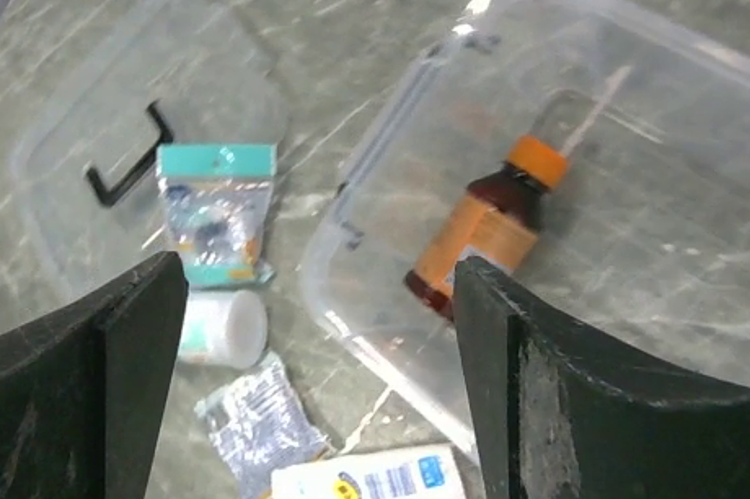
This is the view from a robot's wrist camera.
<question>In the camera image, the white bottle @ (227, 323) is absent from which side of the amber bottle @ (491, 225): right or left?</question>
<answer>Right.</answer>
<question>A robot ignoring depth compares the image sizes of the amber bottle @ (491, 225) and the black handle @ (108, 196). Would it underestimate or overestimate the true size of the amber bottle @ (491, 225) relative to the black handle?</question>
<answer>Overestimate.</answer>
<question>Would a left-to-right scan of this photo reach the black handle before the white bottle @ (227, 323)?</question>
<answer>Yes.</answer>
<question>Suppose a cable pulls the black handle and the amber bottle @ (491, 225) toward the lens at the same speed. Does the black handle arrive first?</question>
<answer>No.</answer>
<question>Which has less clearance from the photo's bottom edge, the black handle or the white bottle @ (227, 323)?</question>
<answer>The white bottle.</answer>
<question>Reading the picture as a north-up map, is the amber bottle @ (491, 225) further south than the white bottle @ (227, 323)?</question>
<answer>No.</answer>
